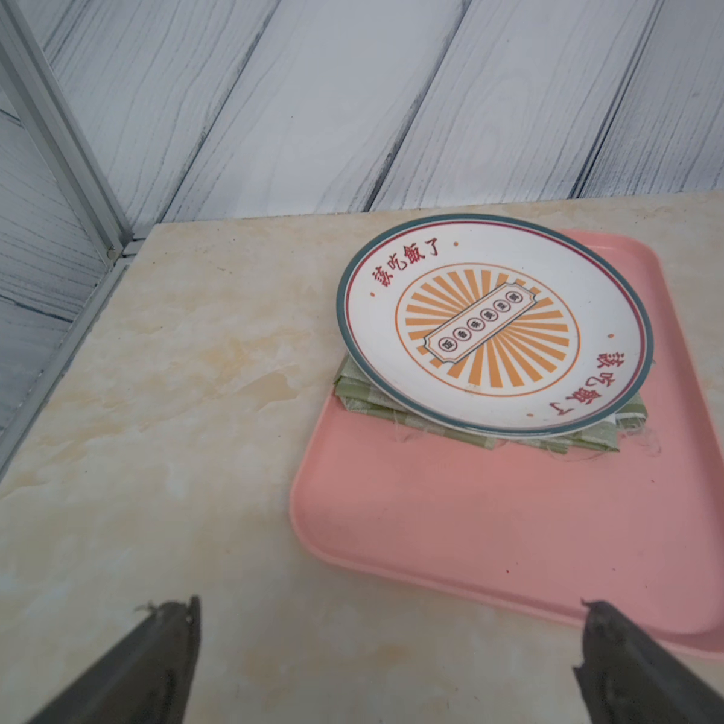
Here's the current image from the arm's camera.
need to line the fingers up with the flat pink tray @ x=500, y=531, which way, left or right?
Right
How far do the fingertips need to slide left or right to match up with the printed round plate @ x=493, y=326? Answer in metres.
Right: 0.082 m
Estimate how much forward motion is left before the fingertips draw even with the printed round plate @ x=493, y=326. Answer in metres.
0.195 m
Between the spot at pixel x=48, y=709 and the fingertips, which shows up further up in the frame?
The fingertips
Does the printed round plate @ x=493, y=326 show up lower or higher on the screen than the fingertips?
Higher
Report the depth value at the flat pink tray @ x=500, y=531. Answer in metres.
0.202 m
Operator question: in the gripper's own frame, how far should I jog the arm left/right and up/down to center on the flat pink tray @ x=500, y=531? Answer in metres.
Right: 0.064 m; down: 0.066 m
